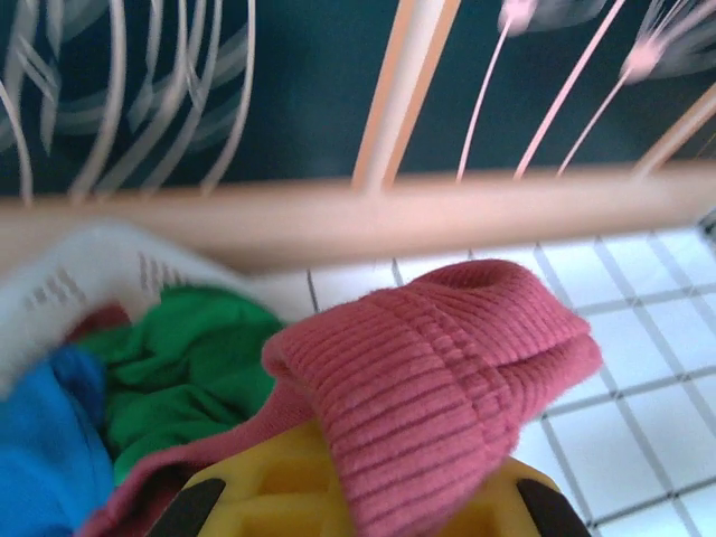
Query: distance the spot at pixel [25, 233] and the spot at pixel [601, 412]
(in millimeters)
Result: 558 mm
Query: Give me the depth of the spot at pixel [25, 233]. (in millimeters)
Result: 345 mm
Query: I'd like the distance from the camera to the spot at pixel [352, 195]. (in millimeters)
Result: 422 mm
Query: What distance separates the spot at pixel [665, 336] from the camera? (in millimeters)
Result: 531 mm
